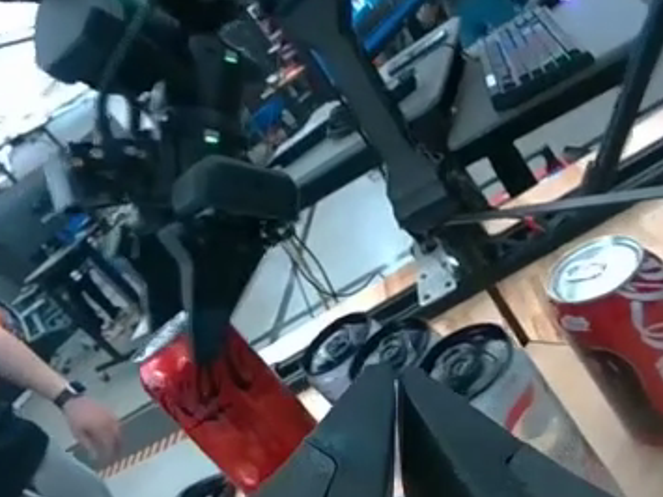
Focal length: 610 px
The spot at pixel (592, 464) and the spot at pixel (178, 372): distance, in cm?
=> Just about 22 centimetres.
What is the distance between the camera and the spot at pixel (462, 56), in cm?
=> That's 131 centimetres.
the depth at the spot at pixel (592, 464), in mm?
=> Roughly 287 millimetres from the viewpoint.
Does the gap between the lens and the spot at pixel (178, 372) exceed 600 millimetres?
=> Nope
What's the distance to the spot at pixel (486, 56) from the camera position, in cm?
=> 116 centimetres, roughly.
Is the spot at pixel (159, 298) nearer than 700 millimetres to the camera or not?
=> Yep
